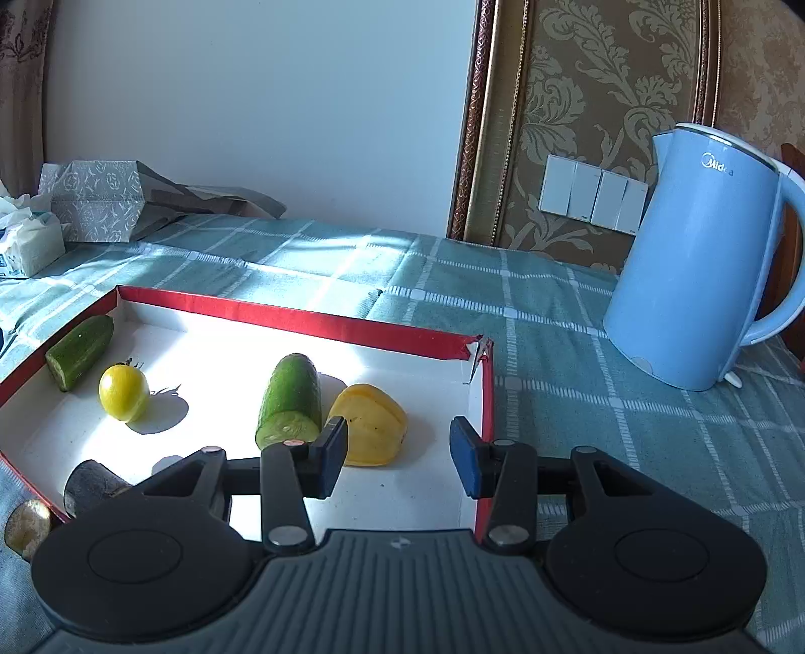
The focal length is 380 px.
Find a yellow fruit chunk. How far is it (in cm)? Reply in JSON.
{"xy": [376, 418], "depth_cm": 19.1}
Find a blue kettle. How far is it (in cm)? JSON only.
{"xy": [686, 298], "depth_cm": 25.5}
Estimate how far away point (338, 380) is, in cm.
24.2
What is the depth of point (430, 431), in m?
0.215
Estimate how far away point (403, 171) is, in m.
0.583
